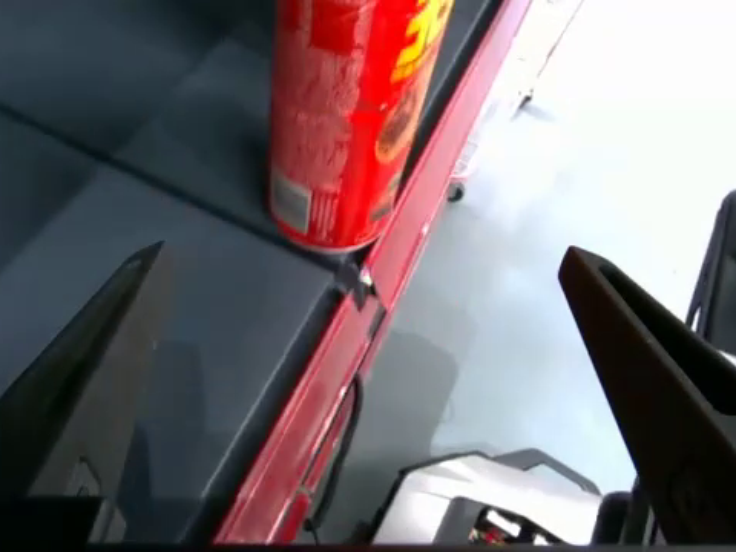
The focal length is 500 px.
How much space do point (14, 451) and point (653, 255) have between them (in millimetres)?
1720

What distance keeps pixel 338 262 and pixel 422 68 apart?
10.5 cm

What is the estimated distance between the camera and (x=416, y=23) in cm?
15.8

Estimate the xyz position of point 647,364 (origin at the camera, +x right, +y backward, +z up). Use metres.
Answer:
(0.052, -0.098, -0.016)

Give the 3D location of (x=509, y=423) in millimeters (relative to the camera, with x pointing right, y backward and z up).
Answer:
(333, -1219, -351)

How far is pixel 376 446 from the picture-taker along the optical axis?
1130 mm

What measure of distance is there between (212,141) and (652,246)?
1577 mm

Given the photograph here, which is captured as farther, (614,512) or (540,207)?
(540,207)

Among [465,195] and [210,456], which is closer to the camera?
[210,456]

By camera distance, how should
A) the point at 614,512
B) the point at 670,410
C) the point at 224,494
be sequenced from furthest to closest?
the point at 614,512, the point at 224,494, the point at 670,410

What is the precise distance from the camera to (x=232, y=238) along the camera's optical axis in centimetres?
25.1

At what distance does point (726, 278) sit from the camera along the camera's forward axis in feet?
1.531

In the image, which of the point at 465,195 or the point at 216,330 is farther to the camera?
the point at 465,195

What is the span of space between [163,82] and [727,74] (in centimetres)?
222.4

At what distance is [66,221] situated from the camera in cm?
24.0

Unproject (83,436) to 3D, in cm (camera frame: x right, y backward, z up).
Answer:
(-4.5, -7.6, -2.5)

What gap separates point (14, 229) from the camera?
0.233m

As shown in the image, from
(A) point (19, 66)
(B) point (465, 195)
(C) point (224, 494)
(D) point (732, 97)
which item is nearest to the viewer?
(C) point (224, 494)

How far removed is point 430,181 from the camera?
310mm

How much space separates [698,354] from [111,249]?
0.767 ft

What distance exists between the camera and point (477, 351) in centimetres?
129.9

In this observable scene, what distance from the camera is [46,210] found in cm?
24.1
